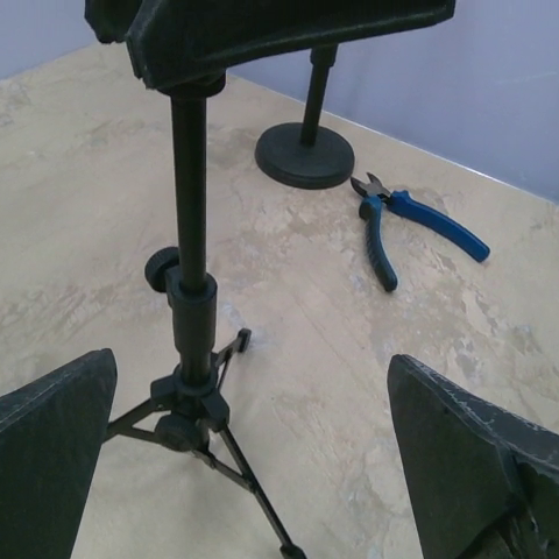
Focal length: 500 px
Relative to my fingers, the stand at (184,393) is on my left.
Relative to my fingers, the blue-handled pliers at (404,206) is on my right.
